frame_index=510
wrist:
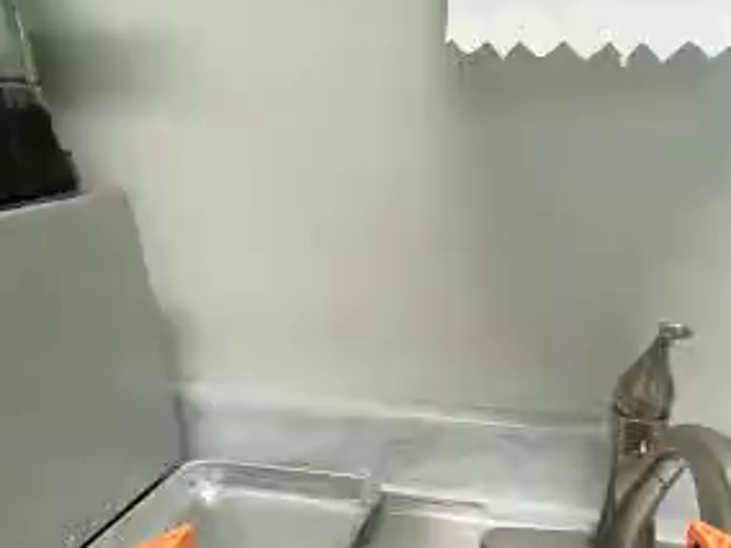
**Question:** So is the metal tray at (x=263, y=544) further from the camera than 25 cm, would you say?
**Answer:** yes

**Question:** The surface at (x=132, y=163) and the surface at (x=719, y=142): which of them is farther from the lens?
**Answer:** the surface at (x=132, y=163)

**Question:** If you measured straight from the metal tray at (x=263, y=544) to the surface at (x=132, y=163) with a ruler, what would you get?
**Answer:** 40.8 cm

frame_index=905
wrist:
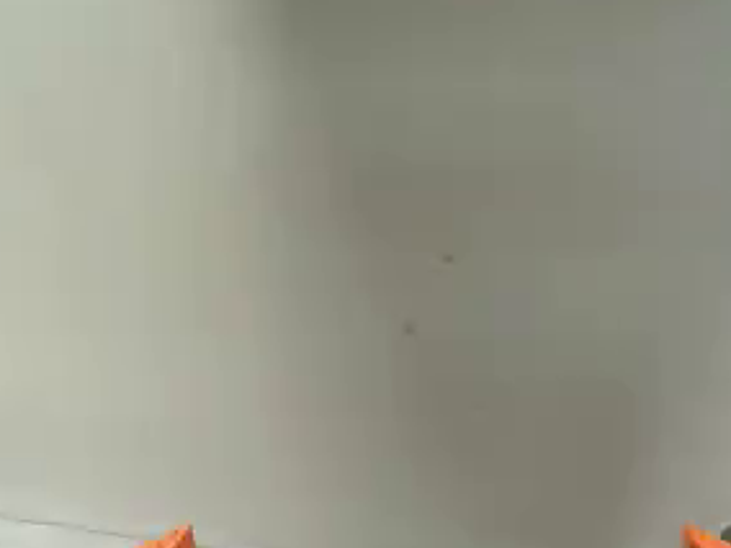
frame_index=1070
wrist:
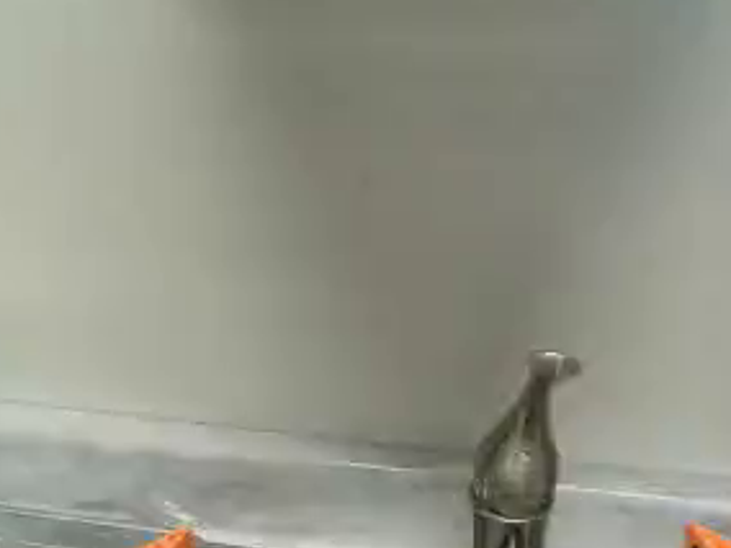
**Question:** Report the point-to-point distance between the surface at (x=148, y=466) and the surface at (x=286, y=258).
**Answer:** 22.1 cm

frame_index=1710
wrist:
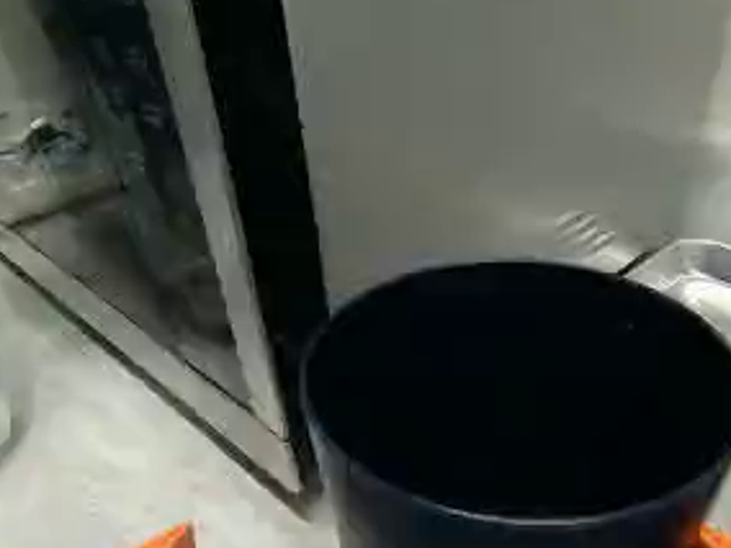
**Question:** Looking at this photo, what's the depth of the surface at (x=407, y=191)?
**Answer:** 25.1 cm

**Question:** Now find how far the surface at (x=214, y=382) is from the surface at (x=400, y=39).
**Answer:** 16.4 cm

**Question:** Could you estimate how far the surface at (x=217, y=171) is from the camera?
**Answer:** 19.8 cm

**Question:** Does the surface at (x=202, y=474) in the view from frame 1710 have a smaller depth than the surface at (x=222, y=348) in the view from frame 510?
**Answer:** yes

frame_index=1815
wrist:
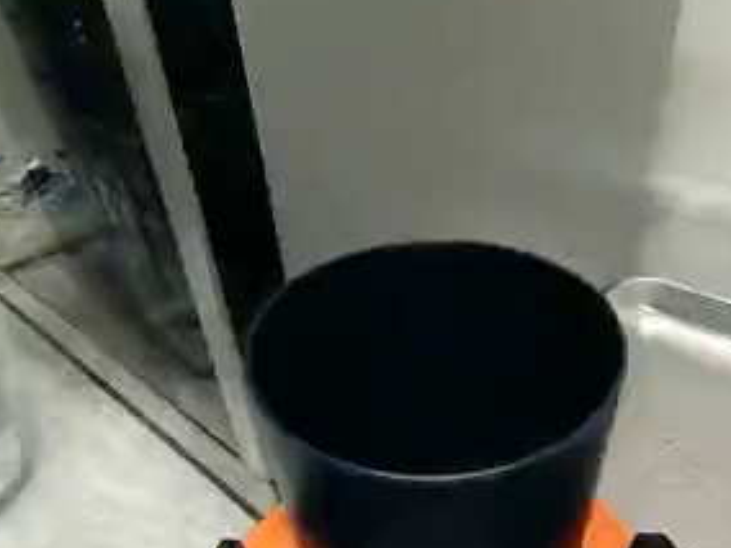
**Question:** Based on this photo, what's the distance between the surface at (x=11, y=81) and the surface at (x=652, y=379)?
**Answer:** 41.1 cm

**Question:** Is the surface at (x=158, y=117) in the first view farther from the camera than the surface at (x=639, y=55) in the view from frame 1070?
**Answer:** yes

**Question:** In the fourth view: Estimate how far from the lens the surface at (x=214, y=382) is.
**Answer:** 28.9 cm

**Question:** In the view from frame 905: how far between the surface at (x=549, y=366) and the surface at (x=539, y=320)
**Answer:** 2.4 cm

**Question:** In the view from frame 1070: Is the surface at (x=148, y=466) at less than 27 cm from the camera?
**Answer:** no

